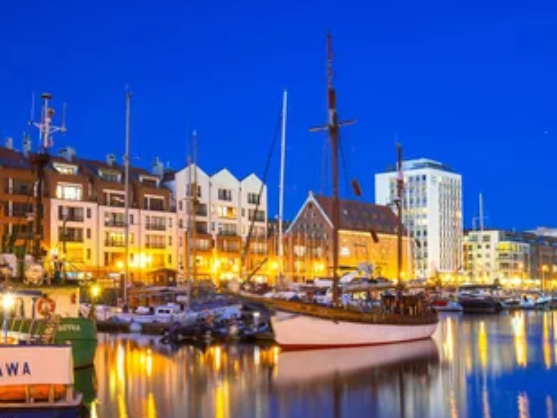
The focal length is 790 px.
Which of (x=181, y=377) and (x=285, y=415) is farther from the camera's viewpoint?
(x=181, y=377)

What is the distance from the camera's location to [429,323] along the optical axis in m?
71.3

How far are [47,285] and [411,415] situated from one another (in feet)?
65.4

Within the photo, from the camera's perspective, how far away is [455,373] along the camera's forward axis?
152 feet

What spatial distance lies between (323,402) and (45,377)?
17129 mm

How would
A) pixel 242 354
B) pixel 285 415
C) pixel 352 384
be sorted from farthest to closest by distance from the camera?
pixel 242 354
pixel 352 384
pixel 285 415

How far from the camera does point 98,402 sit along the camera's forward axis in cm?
3417

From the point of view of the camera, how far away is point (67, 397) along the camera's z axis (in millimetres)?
22247

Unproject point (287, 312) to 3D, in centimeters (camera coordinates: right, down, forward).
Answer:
(66, 764, 5820)

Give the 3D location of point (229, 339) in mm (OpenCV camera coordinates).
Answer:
(-4021, 10829, 65409)

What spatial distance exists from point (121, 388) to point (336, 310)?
25.2m

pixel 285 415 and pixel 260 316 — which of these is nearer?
pixel 285 415

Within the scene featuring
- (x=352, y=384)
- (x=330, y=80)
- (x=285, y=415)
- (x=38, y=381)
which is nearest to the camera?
(x=38, y=381)

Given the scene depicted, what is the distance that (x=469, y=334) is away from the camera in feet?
261

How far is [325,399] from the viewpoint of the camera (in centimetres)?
3617

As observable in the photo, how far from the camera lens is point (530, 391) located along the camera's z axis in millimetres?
39239

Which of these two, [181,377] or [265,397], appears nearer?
[265,397]

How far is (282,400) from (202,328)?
98.5 feet

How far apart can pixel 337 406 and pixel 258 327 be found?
34.7m

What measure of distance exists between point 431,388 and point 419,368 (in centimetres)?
872

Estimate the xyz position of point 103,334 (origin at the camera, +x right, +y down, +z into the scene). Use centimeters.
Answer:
(-1581, 1136, 7157)

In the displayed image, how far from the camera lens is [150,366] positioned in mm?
47398

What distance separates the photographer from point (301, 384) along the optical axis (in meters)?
40.7
